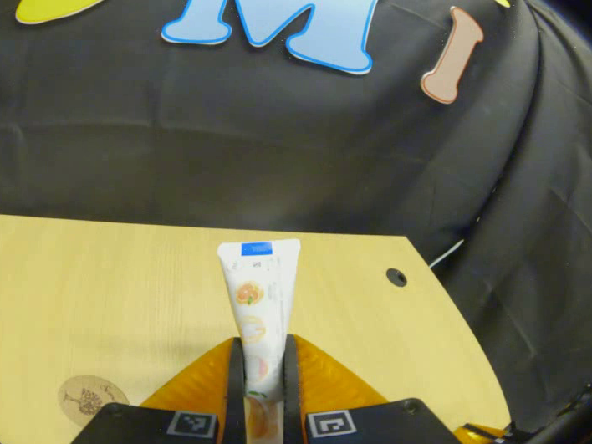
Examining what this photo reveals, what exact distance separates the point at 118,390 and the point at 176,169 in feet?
1.538

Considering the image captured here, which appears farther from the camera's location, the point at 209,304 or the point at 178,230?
the point at 178,230

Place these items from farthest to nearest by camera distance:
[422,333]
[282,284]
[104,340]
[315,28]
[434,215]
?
1. [434,215]
2. [422,333]
3. [315,28]
4. [104,340]
5. [282,284]

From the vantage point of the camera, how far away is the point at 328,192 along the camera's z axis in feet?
2.106

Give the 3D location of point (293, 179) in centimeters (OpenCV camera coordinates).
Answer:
(-0.5, -10.8, 59.2)

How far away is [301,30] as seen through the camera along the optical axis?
0.372 metres

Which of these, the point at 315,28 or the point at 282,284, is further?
the point at 315,28

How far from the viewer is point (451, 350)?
0.439 m

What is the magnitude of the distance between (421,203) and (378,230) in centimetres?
16.8

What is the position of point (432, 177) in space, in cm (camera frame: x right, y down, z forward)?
(40.2, -14.4, 70.0)

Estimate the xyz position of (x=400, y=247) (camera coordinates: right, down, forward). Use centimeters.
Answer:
(29.7, 7.8, 71.0)

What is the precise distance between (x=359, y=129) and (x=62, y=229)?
2.217ft

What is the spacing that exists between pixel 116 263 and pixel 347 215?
565mm

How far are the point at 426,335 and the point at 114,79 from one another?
83.0cm

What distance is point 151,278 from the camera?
395mm

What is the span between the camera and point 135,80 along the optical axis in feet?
1.173

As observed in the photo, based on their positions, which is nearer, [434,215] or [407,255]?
[407,255]

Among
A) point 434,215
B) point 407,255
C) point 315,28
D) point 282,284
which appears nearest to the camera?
point 282,284

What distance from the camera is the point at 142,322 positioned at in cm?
32.3

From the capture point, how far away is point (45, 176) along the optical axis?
398 mm

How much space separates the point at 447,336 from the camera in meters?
0.471

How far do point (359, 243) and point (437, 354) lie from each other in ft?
1.187

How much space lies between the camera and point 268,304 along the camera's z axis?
0.113 m
